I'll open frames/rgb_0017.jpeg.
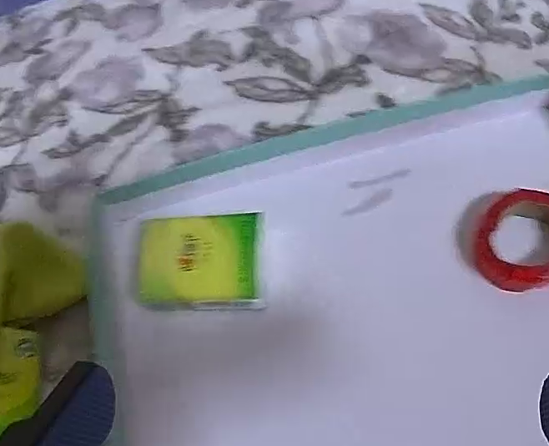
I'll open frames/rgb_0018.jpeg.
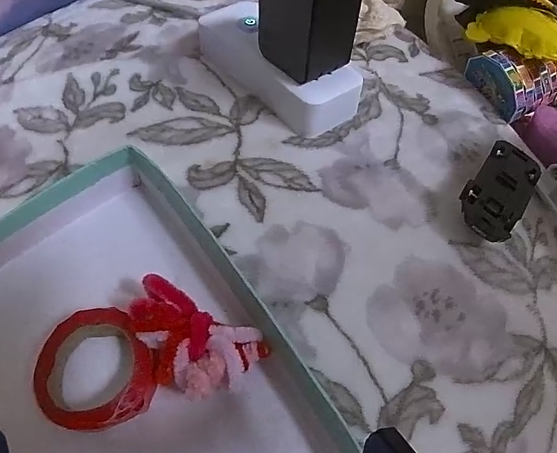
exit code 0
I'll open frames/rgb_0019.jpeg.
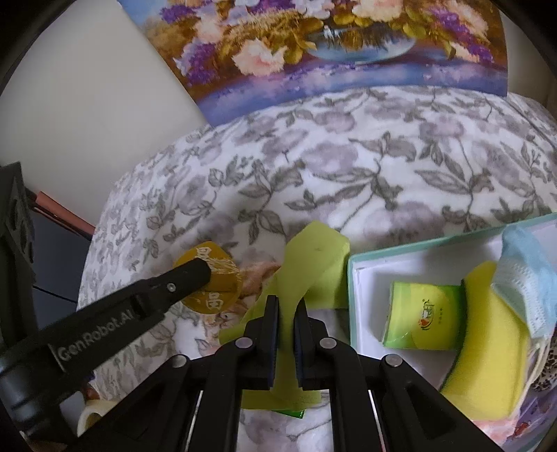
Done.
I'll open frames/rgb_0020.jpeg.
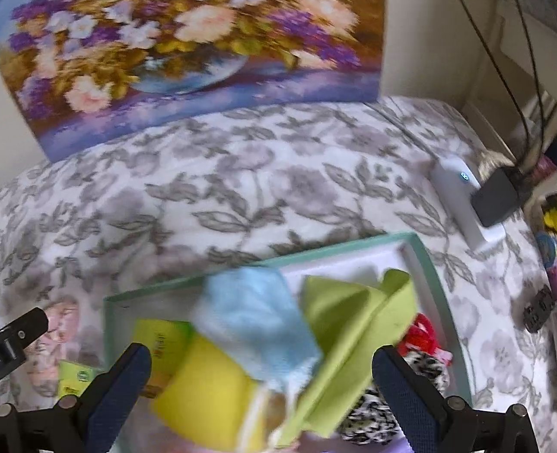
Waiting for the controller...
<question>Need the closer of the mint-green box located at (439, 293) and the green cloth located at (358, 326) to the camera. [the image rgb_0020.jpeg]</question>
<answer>The green cloth.</answer>
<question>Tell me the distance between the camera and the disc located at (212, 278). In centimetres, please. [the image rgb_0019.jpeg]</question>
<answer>About 13.9 cm.</answer>
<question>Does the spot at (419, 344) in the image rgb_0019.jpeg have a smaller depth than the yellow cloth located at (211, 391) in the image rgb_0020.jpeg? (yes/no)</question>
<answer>Yes.</answer>
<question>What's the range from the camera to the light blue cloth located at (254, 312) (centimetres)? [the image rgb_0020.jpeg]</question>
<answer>About 14.4 cm.</answer>
